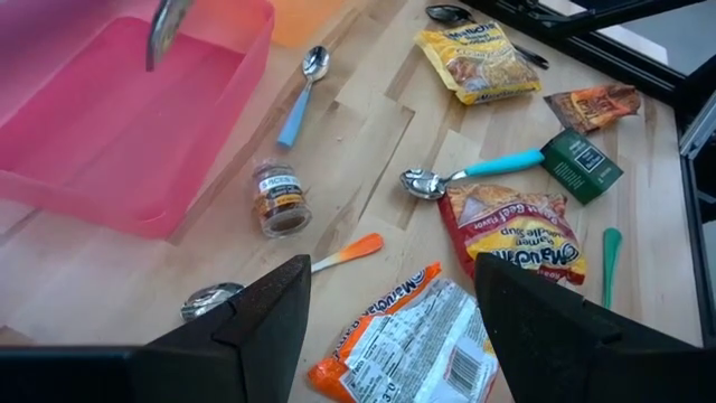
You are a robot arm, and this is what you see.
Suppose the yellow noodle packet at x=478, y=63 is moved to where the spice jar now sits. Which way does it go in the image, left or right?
left
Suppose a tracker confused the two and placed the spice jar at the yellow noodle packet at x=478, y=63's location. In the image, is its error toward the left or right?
right
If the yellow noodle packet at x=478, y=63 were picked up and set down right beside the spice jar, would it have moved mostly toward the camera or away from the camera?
toward the camera
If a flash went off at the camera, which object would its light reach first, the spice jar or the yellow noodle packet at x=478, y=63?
the spice jar
